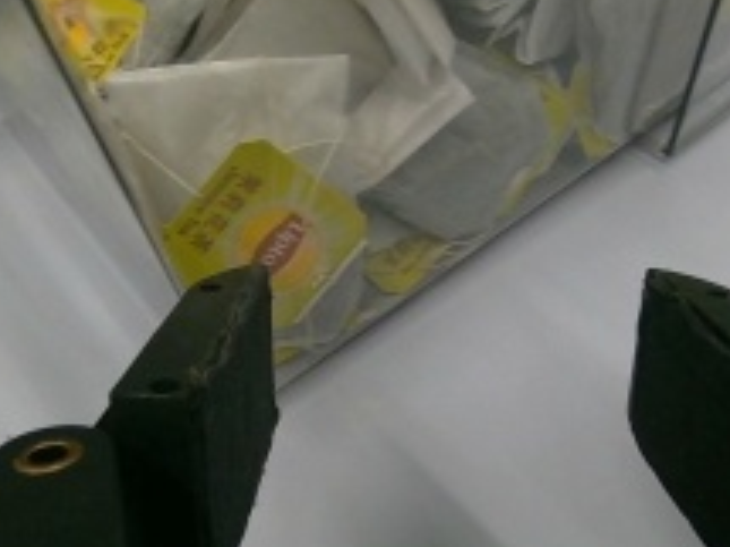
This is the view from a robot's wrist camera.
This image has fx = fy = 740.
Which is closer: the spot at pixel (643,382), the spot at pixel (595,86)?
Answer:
the spot at pixel (643,382)
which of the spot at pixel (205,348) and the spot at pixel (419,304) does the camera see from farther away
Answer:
the spot at pixel (419,304)
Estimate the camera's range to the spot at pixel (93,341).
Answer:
171 mm
